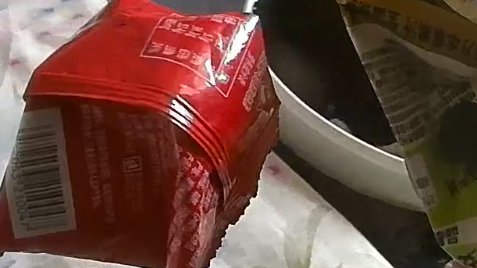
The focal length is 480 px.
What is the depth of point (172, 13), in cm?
11.2
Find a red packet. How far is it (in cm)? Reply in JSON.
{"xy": [149, 120], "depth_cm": 9.4}
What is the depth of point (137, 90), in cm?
9.6
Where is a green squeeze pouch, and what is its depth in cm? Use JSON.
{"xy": [431, 53], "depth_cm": 12.0}
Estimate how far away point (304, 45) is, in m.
0.344
